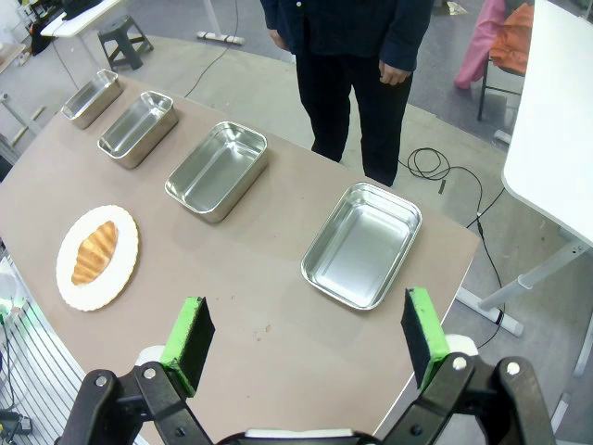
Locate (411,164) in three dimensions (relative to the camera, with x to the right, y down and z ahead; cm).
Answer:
(58.5, -32.9, 161.8)

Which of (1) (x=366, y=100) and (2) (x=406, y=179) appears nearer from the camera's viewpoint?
(1) (x=366, y=100)

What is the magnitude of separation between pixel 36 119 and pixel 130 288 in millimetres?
3158

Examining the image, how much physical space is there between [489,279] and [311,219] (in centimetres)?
113.7

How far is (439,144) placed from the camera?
1646mm

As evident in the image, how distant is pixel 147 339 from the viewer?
509mm

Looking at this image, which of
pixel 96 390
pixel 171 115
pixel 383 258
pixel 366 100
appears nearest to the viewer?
pixel 96 390

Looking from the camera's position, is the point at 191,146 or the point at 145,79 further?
the point at 145,79

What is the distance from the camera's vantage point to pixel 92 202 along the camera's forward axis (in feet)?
2.156

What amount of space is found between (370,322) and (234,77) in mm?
2107

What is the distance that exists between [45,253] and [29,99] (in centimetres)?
350.4

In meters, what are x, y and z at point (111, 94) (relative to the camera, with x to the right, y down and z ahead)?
(-0.516, -0.376, 0.780)

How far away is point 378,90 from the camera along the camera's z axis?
0.954 m

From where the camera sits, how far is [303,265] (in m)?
0.487

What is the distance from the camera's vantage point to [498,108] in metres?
1.700

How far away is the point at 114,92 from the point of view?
786 mm

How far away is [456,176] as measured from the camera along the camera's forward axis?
1548 millimetres

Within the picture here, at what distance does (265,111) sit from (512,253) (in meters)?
1.577

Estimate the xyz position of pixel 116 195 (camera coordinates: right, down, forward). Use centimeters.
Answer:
(-39.3, -7.4, 65.3)

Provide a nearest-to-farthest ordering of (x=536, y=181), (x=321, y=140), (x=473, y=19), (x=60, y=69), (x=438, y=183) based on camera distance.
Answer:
(x=536, y=181) < (x=321, y=140) < (x=438, y=183) < (x=473, y=19) < (x=60, y=69)

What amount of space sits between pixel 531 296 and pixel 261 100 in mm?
1855

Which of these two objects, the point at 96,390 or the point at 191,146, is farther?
the point at 191,146

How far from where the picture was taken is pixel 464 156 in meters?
1.591
